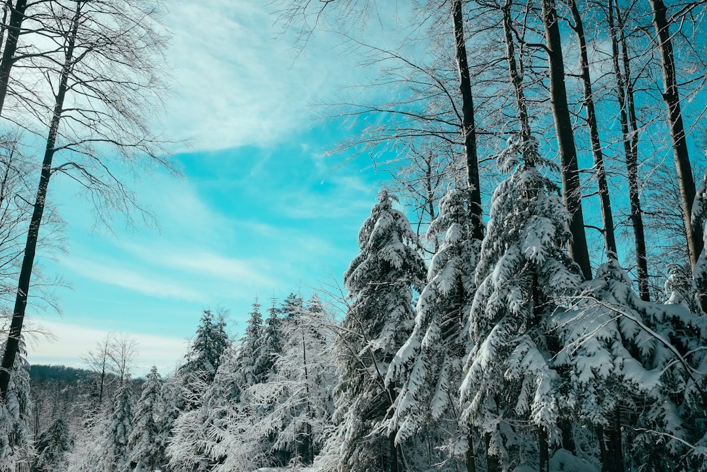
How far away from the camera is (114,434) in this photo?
3459cm

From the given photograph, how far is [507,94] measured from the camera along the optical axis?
11.2m

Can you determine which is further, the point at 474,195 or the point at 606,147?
the point at 474,195

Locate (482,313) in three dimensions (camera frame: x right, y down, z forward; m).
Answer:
(2.29, 1.37, 7.74)

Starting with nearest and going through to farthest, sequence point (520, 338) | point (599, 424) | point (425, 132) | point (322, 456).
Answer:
point (599, 424) < point (520, 338) < point (425, 132) < point (322, 456)

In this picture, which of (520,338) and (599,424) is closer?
(599,424)

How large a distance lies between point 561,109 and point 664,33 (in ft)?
7.88

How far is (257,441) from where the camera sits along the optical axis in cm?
1780

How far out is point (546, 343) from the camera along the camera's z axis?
730 centimetres

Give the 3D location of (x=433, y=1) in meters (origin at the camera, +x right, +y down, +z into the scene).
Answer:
(1.94, -5.66, 10.51)

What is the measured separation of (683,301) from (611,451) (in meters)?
2.92

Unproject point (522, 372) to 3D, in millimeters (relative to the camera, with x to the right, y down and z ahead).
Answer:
(2635, 2115, 6766)

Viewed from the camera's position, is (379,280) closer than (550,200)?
No

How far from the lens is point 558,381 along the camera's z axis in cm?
644

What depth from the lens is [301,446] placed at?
76.4 ft

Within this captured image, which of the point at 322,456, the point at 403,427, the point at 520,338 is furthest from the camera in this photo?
the point at 322,456

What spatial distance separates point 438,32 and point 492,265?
6.61 meters

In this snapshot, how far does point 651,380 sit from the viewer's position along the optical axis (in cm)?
573

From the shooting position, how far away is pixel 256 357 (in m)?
29.2

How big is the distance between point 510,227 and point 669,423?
12.1 ft

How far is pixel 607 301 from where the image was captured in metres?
6.32

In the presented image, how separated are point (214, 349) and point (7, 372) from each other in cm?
2574

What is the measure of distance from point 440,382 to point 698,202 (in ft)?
18.5
